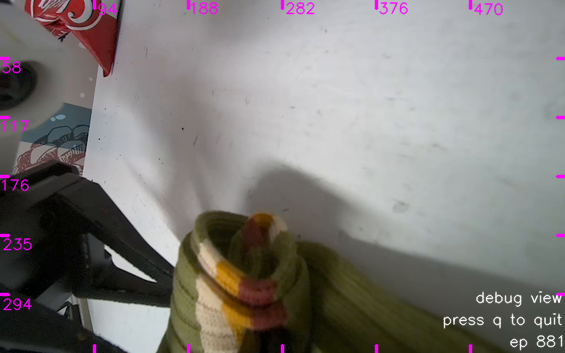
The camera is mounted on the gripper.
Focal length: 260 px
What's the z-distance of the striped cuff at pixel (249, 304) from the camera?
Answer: About 7.7 cm.
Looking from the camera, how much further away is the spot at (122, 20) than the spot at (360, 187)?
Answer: About 27.5 cm further away.
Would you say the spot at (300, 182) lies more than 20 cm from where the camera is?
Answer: No
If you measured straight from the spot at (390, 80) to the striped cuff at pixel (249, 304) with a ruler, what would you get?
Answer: approx 7.6 cm
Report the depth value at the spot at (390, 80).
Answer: I'd estimate 8.0 cm.
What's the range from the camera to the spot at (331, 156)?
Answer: Approximately 9.2 cm.
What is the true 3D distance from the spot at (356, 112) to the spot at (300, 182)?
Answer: Just about 3.1 cm.
